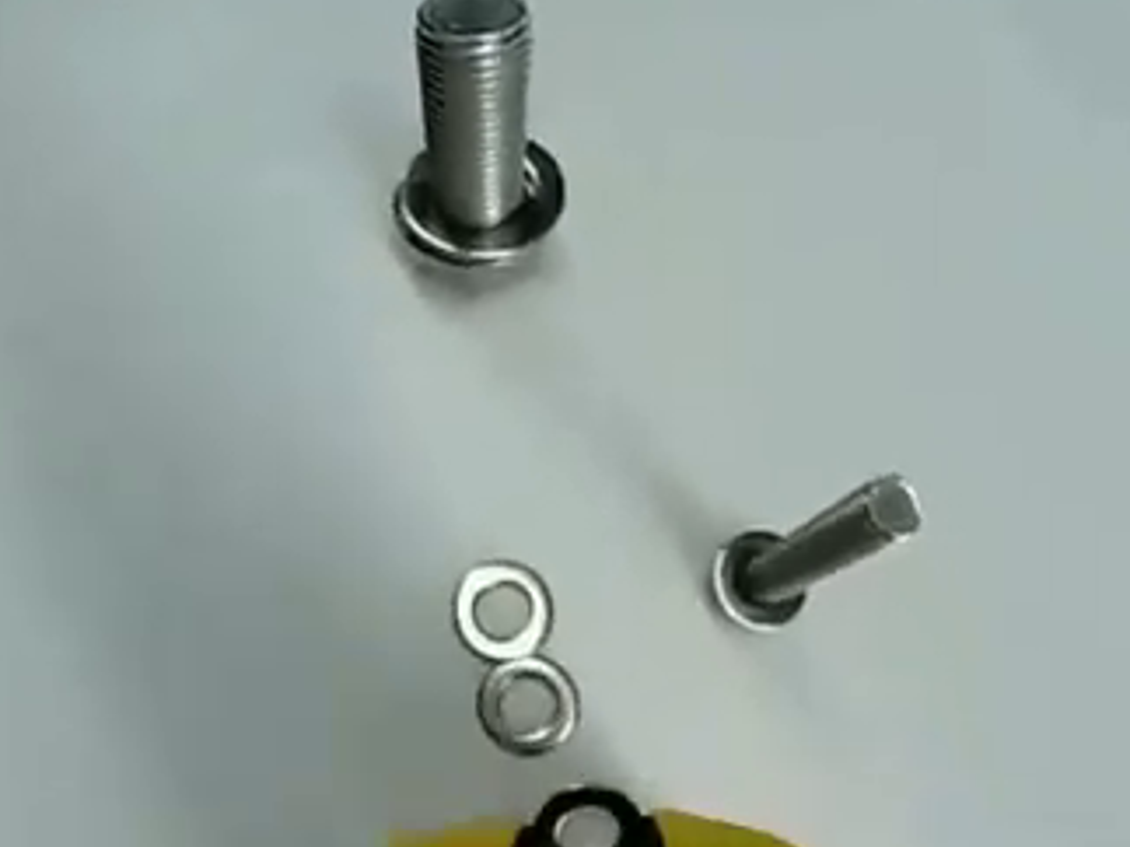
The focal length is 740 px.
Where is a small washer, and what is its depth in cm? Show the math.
Position in the image: (495, 579)
Endpoints: (503, 561), (503, 659)
Apparent size = 659 − 561 = 98 px
True size ≈ 1.9 cm
Distance = focal length × true size ÷ apparent size = 740 × 1.9 ÷ 98 = 14.3 cm
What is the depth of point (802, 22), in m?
0.202
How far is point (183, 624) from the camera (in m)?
0.140
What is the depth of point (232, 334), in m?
0.158
